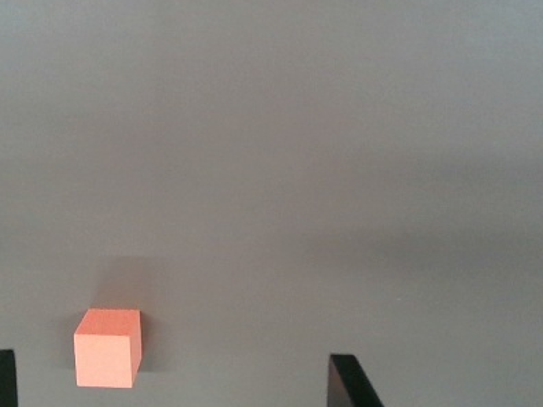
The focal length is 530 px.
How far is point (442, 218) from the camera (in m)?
0.568
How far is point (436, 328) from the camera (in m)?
0.599
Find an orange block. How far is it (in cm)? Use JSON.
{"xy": [109, 333], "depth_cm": 56.3}
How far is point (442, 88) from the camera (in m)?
0.536
